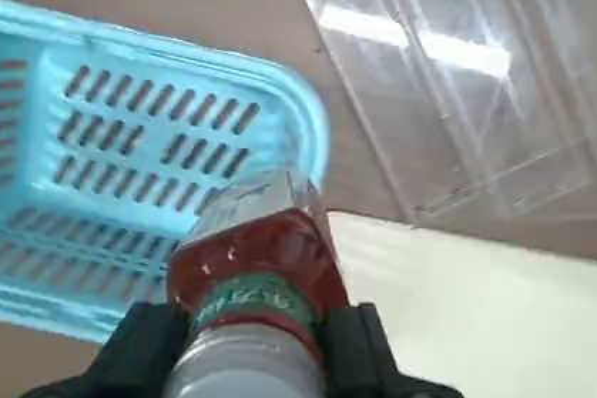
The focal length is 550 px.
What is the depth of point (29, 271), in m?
0.45
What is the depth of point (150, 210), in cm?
58.2
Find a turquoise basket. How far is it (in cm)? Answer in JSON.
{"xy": [49, 149], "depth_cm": 57.0}
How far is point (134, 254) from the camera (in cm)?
51.8
